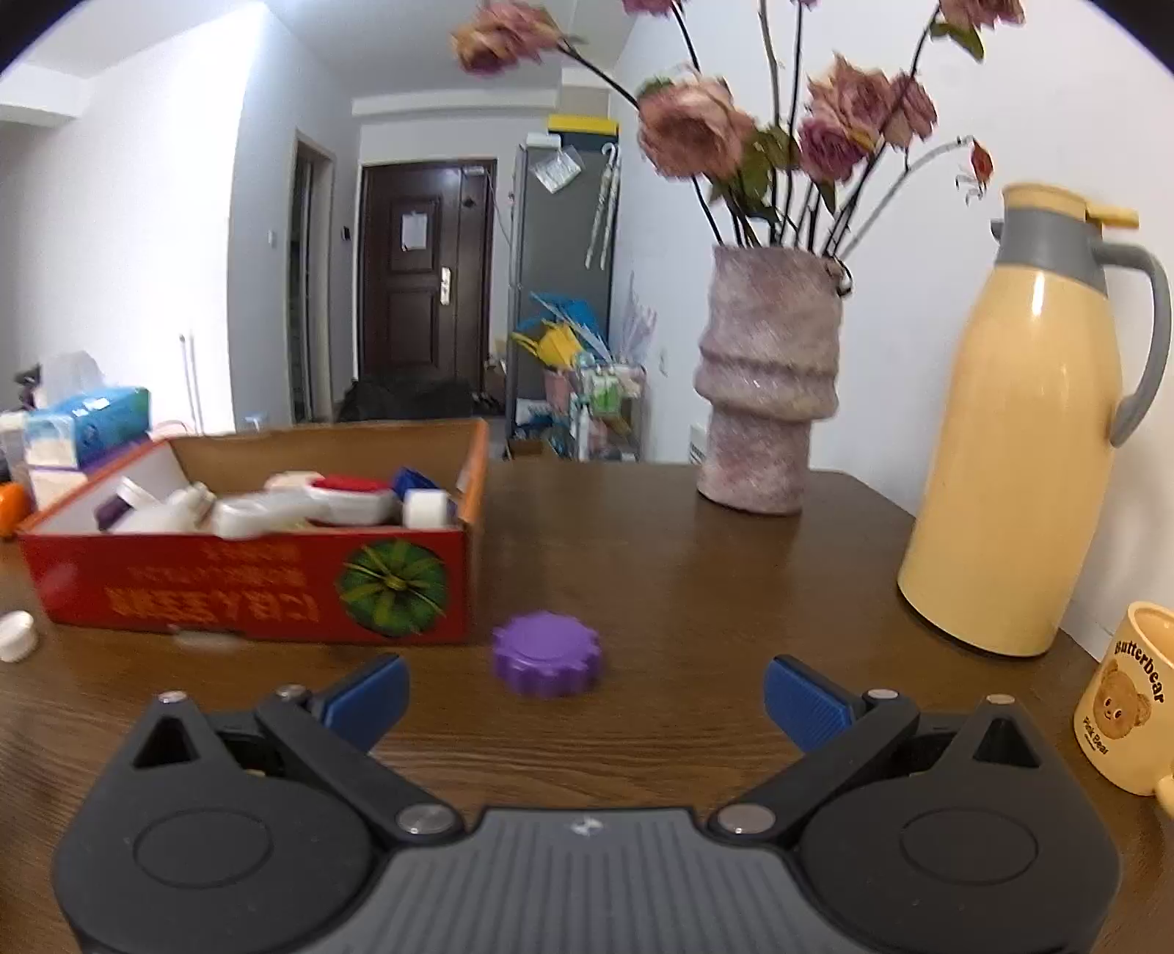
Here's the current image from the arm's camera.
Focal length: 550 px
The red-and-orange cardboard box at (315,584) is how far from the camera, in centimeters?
26
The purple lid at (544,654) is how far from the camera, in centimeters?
26
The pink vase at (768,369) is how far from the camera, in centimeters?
43
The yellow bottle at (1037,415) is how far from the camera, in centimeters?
24
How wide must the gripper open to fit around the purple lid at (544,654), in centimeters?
5
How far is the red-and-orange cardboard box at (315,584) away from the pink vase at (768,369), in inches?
15
